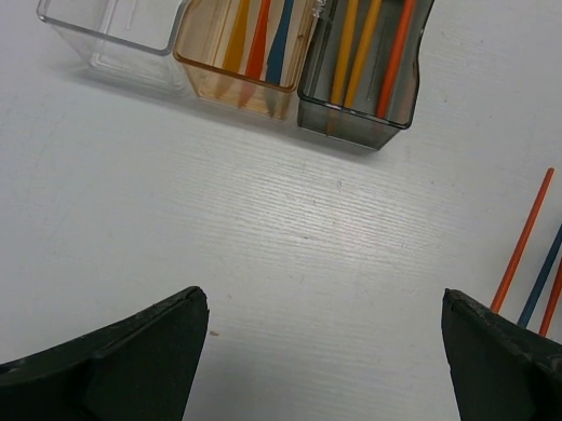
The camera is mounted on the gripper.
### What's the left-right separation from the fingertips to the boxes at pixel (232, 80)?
Approximately 66 mm left.

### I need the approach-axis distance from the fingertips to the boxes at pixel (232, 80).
I'd say 183 mm.

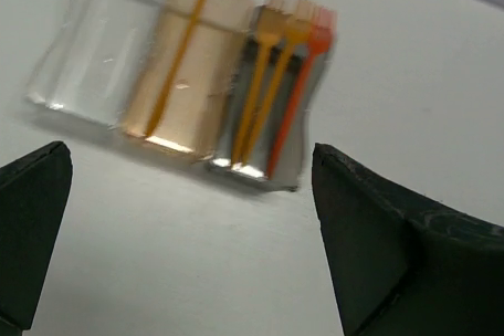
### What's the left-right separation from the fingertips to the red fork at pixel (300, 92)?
Approximately 96 mm right.

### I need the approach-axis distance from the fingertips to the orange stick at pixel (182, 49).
I'd say 217 mm.

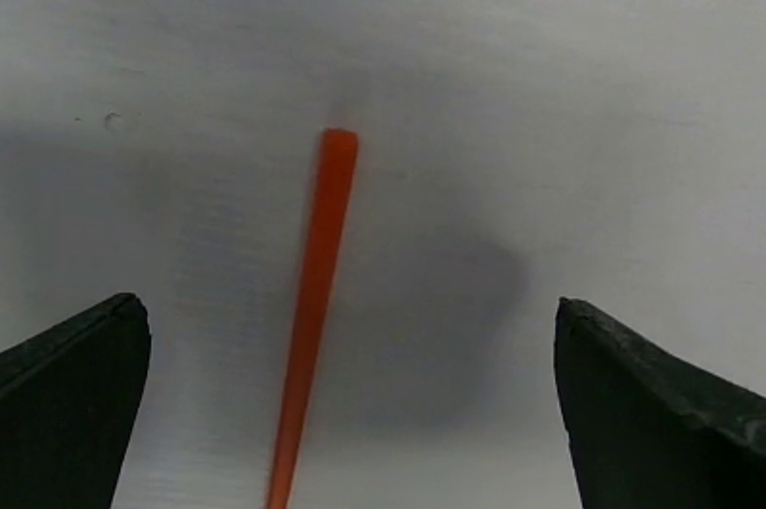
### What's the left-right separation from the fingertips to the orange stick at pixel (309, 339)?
Approximately 9 mm left.

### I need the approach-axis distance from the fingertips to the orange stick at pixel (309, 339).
I'd say 8 mm.

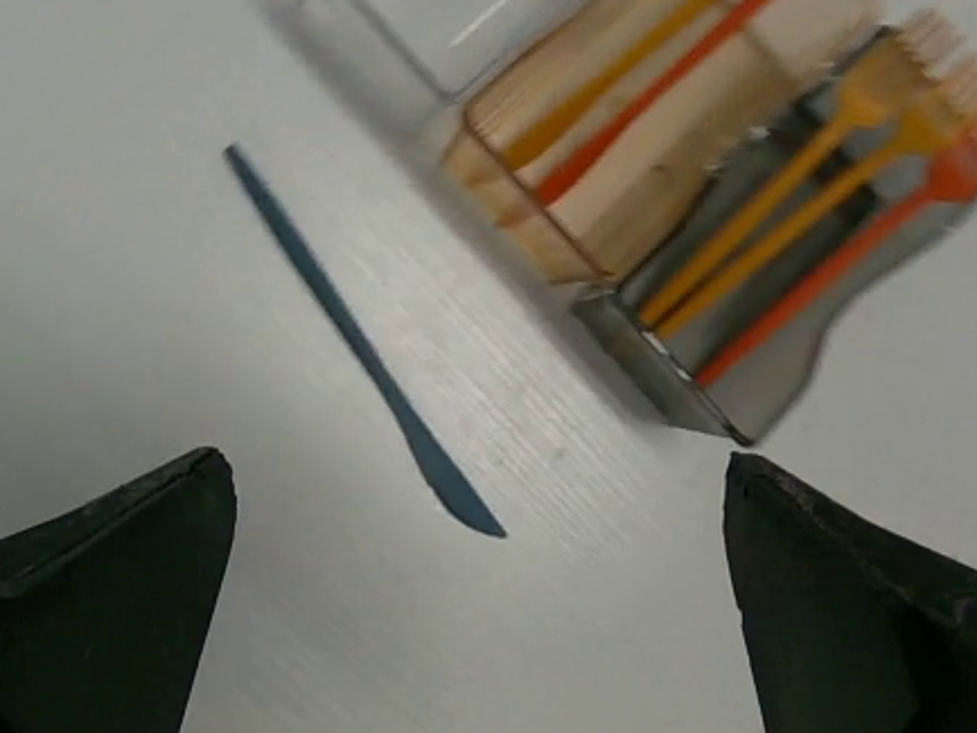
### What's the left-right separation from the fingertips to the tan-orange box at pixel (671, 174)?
Approximately 73 mm right.

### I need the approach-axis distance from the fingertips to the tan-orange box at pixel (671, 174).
I'd say 219 mm.

